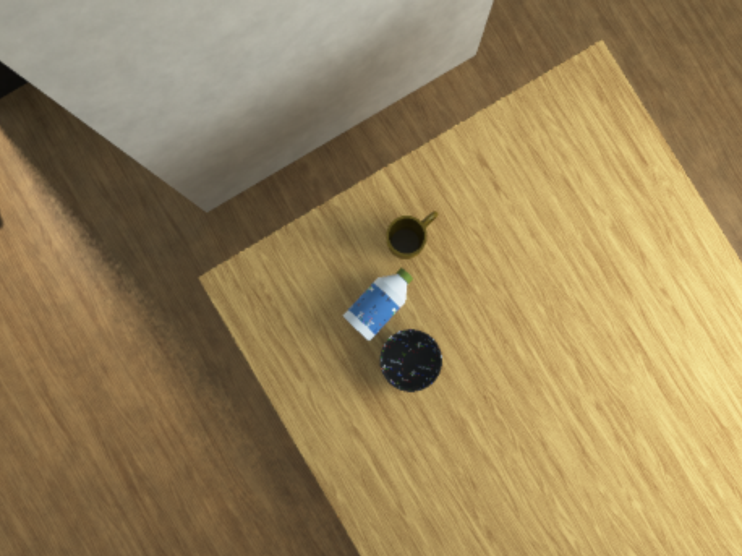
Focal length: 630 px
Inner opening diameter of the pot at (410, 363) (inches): 4.2
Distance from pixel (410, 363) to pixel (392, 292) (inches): 5.7
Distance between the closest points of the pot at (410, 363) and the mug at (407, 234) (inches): 4.9
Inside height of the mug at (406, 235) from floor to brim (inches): 3.1
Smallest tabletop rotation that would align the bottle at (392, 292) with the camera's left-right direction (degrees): 47
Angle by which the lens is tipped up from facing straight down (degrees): 6
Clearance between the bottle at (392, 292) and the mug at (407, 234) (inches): 0.6
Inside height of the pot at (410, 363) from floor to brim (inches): 1.6
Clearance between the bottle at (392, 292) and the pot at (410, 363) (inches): 0.9
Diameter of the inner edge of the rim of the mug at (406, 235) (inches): 2.4
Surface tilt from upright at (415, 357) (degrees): 90
